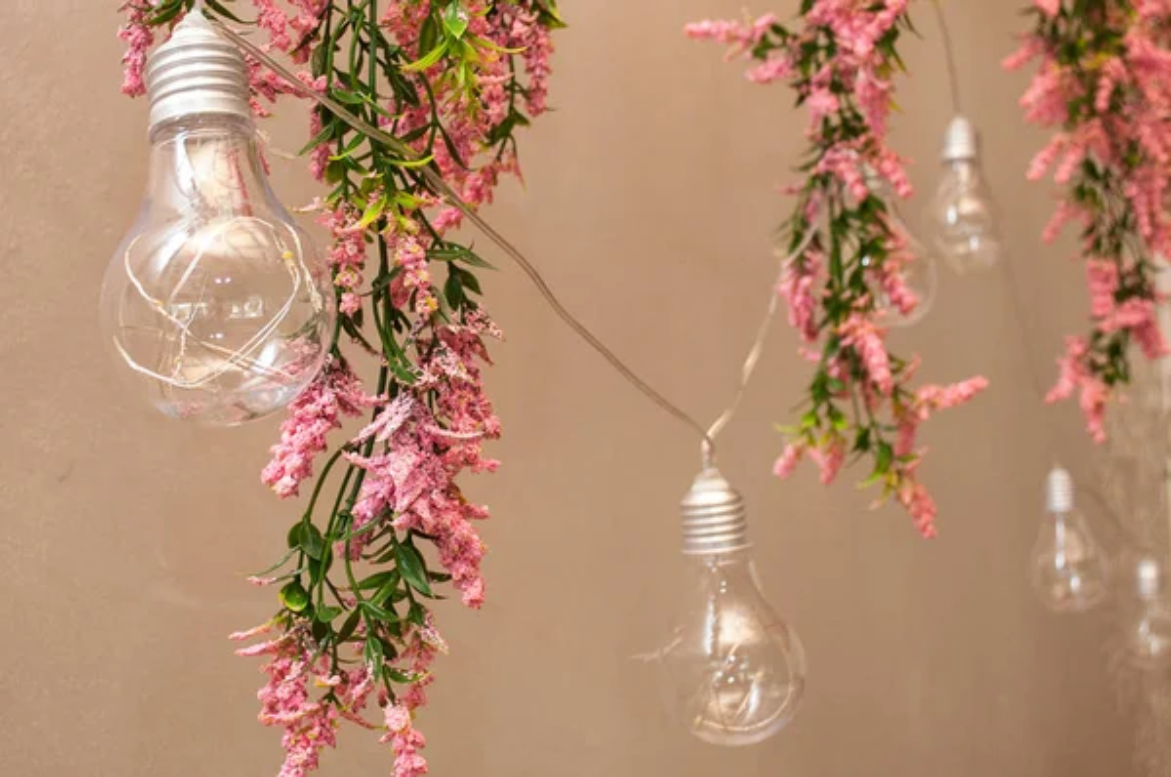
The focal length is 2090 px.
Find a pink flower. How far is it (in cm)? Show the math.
Pixel: (313, 426)
Endpoints: (272, 489), (350, 371)
Apparent size = sqrt((350 - 272)^2 + (489 - 371)^2) = 141 px
Actual size ≈ 3.9 cm
Distance = focal length * actual size / apparent size = 2090 * 3.9 / 141 = 57.8 cm
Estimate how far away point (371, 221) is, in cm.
58.0
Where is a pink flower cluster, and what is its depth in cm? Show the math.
Pixel: (434, 457)
Endpoints: (445, 327), (465, 604)
Apparent size = sqrt((465 - 445)^2 + (604 - 327)^2) = 278 px
Actual size ≈ 7.7 cm
Distance = focal length * actual size / apparent size = 2090 * 7.7 / 278 = 57.9 cm
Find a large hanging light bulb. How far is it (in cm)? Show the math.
Pixel: (211, 254)
Endpoints: (192, 16), (231, 422)
Apparent size = sqrt((231 - 192)^2 + (422 - 16)^2) = 408 px
Actual size ≈ 10.3 cm
Distance = focal length * actual size / apparent size = 2090 * 10.3 / 408 = 52.8 cm
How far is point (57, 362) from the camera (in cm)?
77.5
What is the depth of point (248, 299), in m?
0.521
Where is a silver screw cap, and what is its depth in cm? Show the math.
Pixel: (196, 75)
Endpoints: (147, 90), (242, 57)
Apparent size = sqrt((242 - 147)^2 + (90 - 57)^2) = 101 px
Actual size ≈ 2.6 cm
Distance = focal length * actual size / apparent size = 2090 * 2.6 / 101 = 53.8 cm
